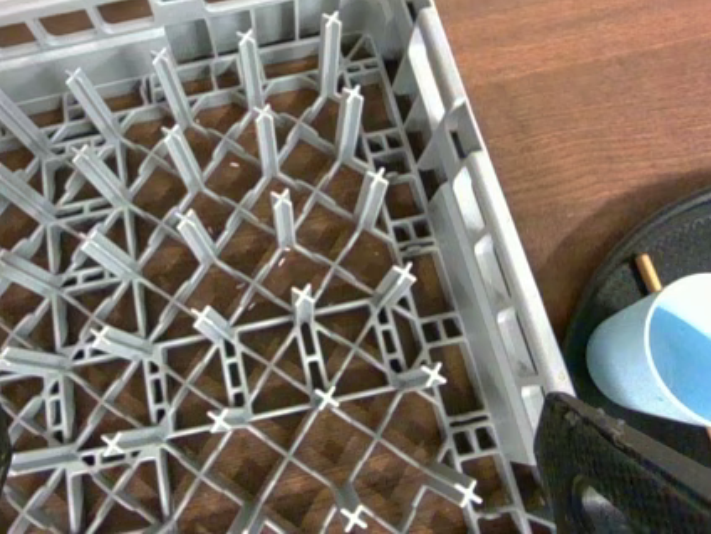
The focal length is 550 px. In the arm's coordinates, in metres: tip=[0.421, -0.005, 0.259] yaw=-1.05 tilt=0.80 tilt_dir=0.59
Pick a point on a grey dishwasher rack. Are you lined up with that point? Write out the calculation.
Grey dishwasher rack: at (208, 266)
Spot straight below the gripper: (302, 426)
Gap right in the image: about -0.063 m
Gap up in the image: about 0.102 m
Image right, in the arm's axes = (cos(yaw), sin(yaw)) = (cos(-1.05), sin(-1.05)) = (0.498, -0.867)
Image up, in the arm's axes = (-sin(yaw), cos(yaw)) = (0.867, 0.498)
Move = gap right * image right + gap up * image up = -0.063 * (0.498, -0.867) + 0.102 * (0.867, 0.498) = (0.057, 0.105) m
Goal = tip + move = (0.421, -0.005) + (0.057, 0.105) = (0.478, 0.100) m
Length of the move = sqrt(0.057^2 + 0.105^2) = 0.119 m
Lined up (within 0.02 m)? 0.119 >= 0.02, so no
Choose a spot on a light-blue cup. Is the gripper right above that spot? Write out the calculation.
Light-blue cup: at (710, 356)
Spot straight below the gripper: (302, 426)
Gap right in the image: about 0.230 m
Gap up in the image: about 0.037 m
Image right, in the arm's axes = (cos(yaw), sin(yaw)) = (cos(-1.05), sin(-1.05)) = (0.498, -0.867)
Image up, in the arm's axes = (-sin(yaw), cos(yaw)) = (0.867, 0.498)
Move = gap right * image right + gap up * image up = 0.230 * (0.498, -0.867) + 0.037 * (0.867, 0.498) = (0.147, -0.181) m
Goal = tip + move = (0.421, -0.005) + (0.147, -0.181) = (0.568, -0.186) m
Length of the move = sqrt(0.147^2 + (-0.181)^2) = 0.233 m
Lined up (within 0.02 m)? 0.233 >= 0.02, so no
